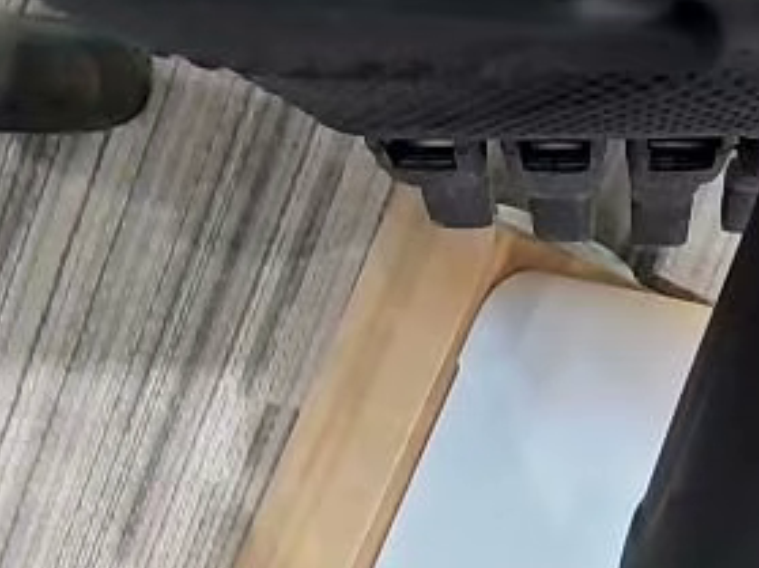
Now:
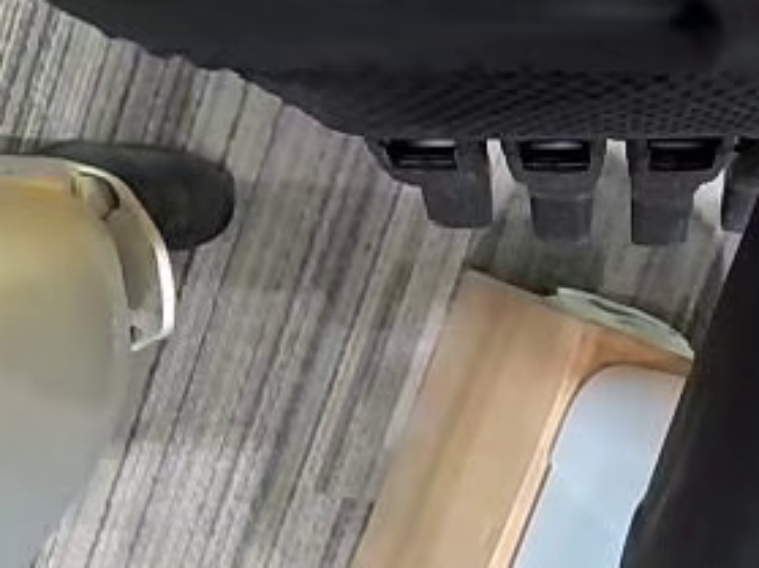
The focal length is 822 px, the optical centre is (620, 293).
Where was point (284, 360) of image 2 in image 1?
[204, 260]
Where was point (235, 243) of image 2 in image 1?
[153, 127]
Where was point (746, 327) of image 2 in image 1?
on the gripper
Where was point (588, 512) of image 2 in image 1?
[491, 416]
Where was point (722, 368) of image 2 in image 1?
on the gripper
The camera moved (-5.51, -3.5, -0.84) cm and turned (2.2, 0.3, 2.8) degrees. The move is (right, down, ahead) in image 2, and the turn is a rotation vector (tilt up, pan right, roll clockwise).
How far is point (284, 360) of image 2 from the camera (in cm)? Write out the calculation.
In image 1: (204, 260)
Lens distortion: small
Without the rotation = (204, 260) rotated by (-2.2, -0.3, -2.8) degrees = (198, 312)
Disparity in x = 198 - 284 = -86 px
Pixels from centre = 198 - 620 = -422 px
Depth = (focal length * move right - pixels from centre * move ahead) / disparity = (822 * (-5.51) - (-422) * (-0.84)) / (-86) = (-4529.22 - 354.48) / (-86) = -4883.7 / (-86) = 56.8 cm
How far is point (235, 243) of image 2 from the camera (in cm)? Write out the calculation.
In image 1: (153, 127)
Lens distortion: small
Without the rotation = (153, 127) rotated by (-2.2, -0.3, -2.8) degrees = (144, 182)
Disparity in x = 144 - 235 = -91 px
Pixels from centre = 144 - 620 = -476 px
Depth = (focal length * move right - pixels from centre * move ahead) / disparity = (822 * (-5.51) - (-476) * (-0.84)) / (-91) = (-4529.22 - 399.84) / (-91) = -4929.06 / (-91) = 54.2 cm
